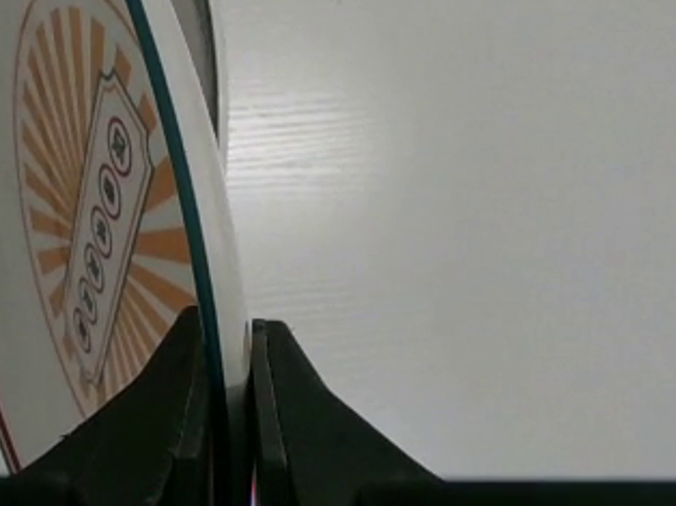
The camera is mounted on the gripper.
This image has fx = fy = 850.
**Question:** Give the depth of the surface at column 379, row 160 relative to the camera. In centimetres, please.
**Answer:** 43.3 cm.

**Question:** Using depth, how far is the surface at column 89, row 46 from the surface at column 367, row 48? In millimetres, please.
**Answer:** 274 mm.

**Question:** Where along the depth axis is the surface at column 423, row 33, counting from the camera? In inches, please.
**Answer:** 17.1 in.

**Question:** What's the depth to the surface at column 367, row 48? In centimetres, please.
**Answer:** 42.3 cm.

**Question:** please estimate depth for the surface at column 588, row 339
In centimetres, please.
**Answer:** 49.8 cm.

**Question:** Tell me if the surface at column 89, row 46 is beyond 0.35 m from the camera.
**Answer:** No.

